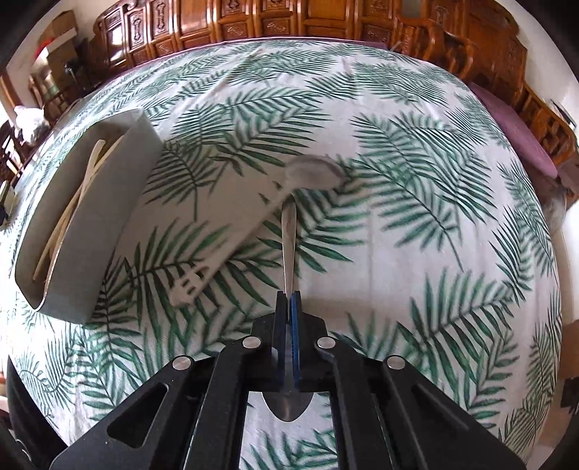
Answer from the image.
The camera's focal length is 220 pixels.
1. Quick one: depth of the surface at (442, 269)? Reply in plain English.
It's 13.1 cm away.
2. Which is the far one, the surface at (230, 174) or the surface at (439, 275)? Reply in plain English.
That's the surface at (230, 174).
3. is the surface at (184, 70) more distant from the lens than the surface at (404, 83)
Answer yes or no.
yes
